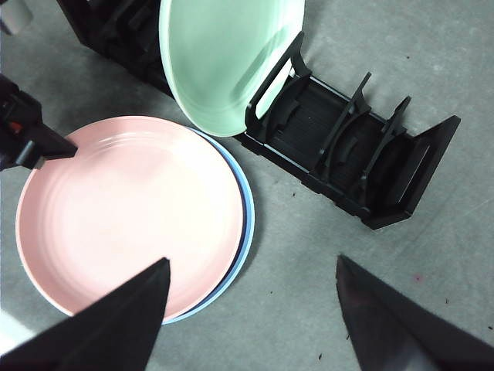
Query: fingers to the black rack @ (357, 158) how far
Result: The fingertips are 12.0 inches from the black rack @ (357, 158).
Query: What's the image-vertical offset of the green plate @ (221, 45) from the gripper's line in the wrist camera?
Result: You need 2.9 inches up.
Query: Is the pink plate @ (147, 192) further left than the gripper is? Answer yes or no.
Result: yes
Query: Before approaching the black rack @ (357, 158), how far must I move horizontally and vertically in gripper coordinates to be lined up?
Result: To line the gripper up with the black rack @ (357, 158) in its own frame, it should move 4.7 inches to the right and 1.7 inches down.
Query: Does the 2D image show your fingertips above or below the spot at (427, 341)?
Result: In the 2D image, the fingertips are above the spot at (427, 341).
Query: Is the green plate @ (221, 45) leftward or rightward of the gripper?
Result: Looks like left.
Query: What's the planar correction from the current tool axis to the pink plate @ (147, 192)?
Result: To center the pink plate @ (147, 192) on the tool axis, the gripper moves 4.5 inches to the left and 2.8 inches down.
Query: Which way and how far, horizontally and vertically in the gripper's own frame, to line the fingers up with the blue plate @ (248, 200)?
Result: To center the blue plate @ (248, 200) on the tool axis, the gripper moves 0.2 inches to the left and 3.0 inches down.
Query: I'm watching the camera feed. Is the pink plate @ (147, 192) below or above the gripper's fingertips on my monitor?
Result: The pink plate @ (147, 192) appears above the gripper's fingertips in the camera image.
